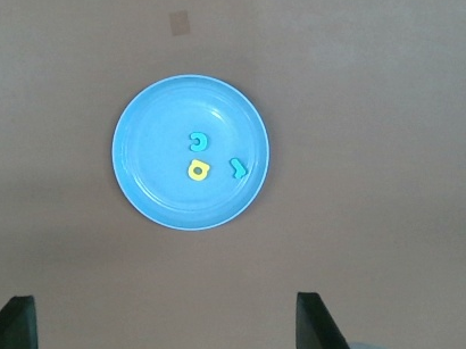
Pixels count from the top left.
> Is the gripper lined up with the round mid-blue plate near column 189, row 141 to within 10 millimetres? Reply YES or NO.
NO
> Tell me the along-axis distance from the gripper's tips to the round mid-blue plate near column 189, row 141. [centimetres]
Close to 41 centimetres.
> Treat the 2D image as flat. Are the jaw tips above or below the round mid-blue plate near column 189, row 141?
The jaw tips appear below the round mid-blue plate near column 189, row 141 in the 2D image.
